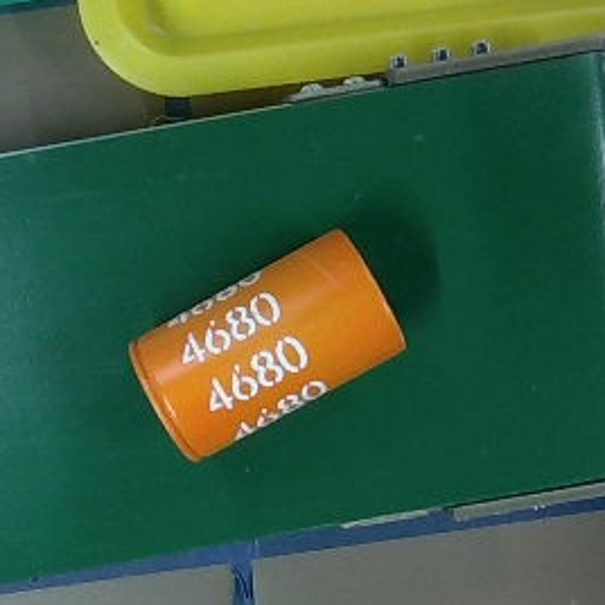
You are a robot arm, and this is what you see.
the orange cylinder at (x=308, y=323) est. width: 4.6 cm
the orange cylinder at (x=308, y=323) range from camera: 33.8 cm
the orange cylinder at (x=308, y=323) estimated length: 8.2 cm
